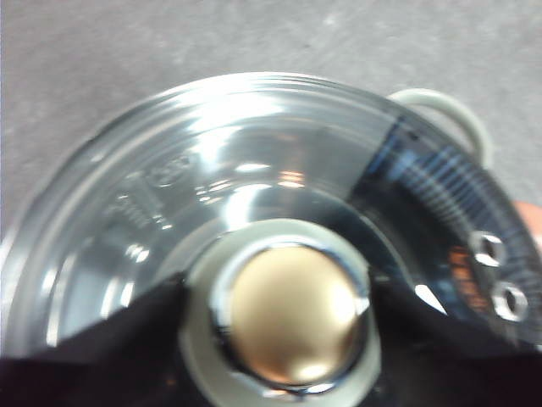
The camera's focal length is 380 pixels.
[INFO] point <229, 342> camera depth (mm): 106
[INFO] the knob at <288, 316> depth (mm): 105
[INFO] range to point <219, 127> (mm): 201
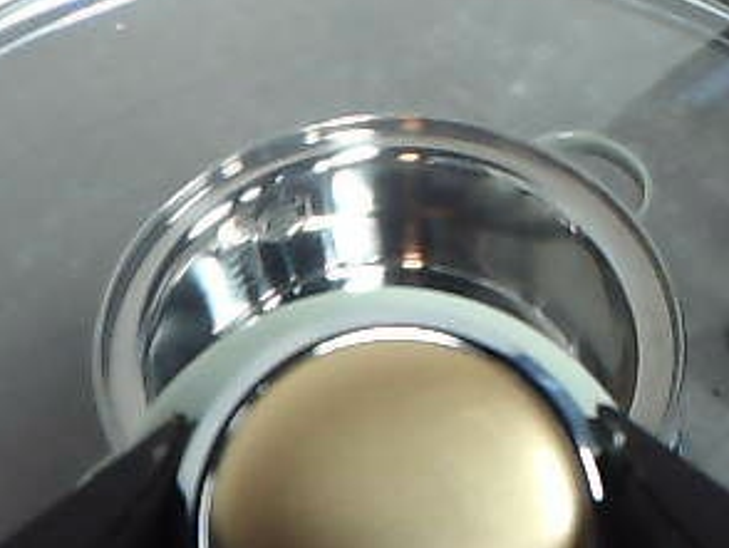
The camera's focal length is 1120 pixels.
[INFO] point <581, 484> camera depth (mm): 112
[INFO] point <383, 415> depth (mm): 110
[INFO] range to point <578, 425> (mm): 115
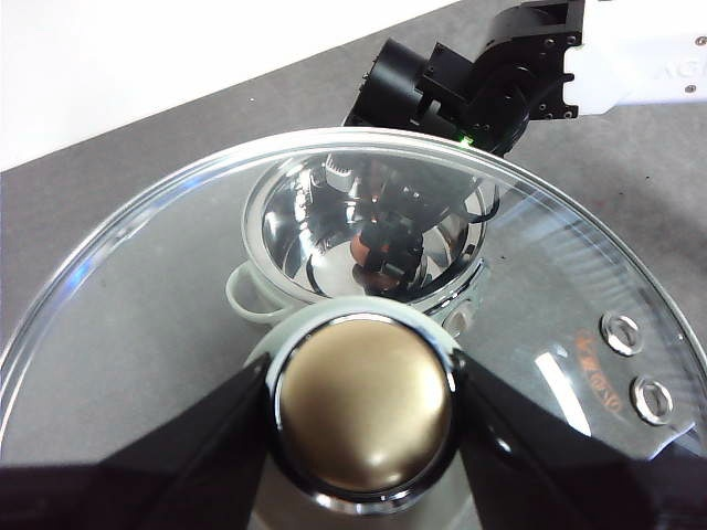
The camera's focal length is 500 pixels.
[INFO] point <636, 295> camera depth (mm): 186
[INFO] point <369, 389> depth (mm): 105
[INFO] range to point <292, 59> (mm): 882
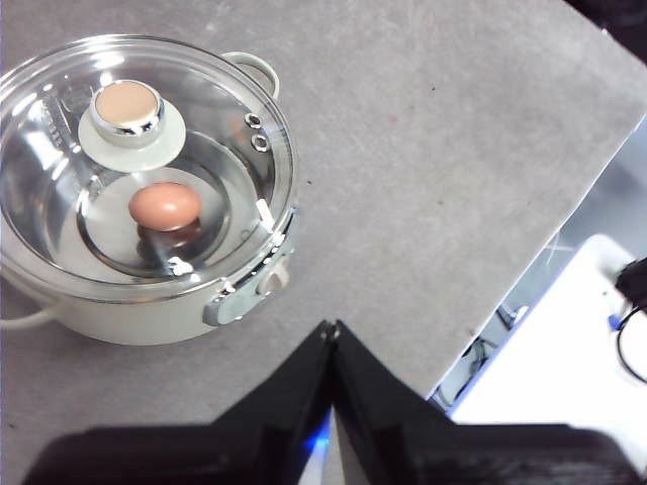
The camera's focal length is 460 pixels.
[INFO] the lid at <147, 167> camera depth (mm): 316
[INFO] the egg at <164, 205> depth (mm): 388
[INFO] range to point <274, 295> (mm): 467
